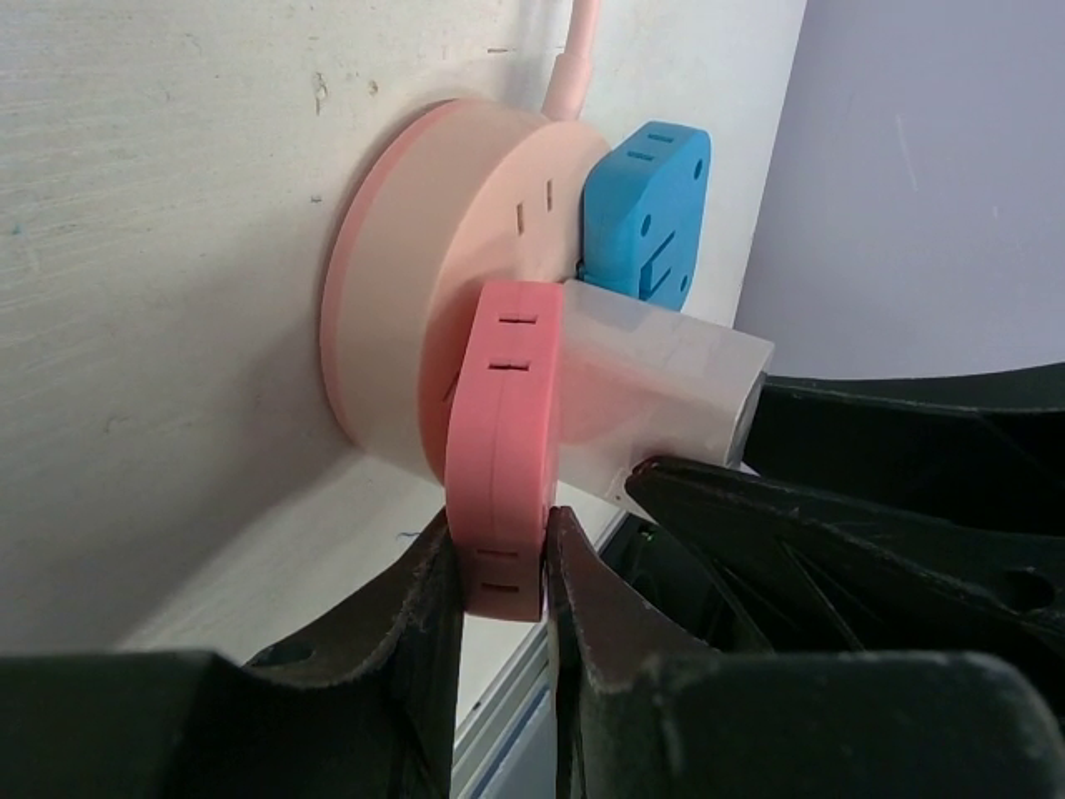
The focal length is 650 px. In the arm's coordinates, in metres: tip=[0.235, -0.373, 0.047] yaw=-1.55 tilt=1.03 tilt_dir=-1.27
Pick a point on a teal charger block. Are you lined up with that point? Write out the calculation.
Teal charger block: at (644, 192)
Where the gripper would land if lowered straight down: (374, 452)
Offset right in the picture ≈ 0.061 m
Offset up in the picture ≈ 0.058 m
Picture right, in the arm's axes = (cos(yaw), sin(yaw)) = (cos(-1.55), sin(-1.55)) = (0.021, -1.000)
Picture up, in the arm's axes = (-sin(yaw), cos(yaw)) = (1.000, 0.021)
Move = offset right × picture right + offset up × picture up = 0.061 × (0.021, -1.000) + 0.058 × (1.000, 0.021) = (0.059, -0.060) m
Target = tip + move = (0.235, -0.373) + (0.059, -0.060) = (0.294, -0.433) m
Length of the move = √(0.059² + (-0.060)²) = 0.084 m
Lined up (within 0.02 m)? 0.084 ≥ 0.02, so no
